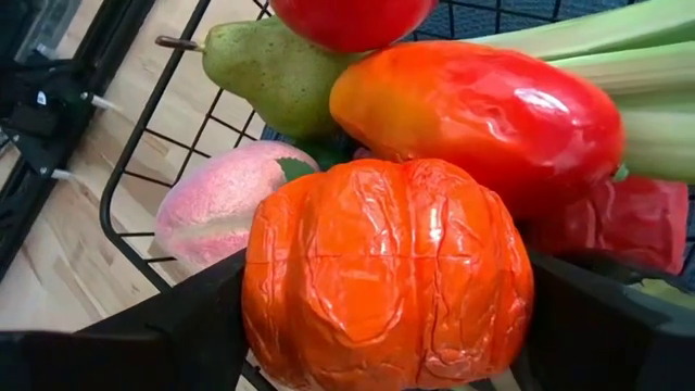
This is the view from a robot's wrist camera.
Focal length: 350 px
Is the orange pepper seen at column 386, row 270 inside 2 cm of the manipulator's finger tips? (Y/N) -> N
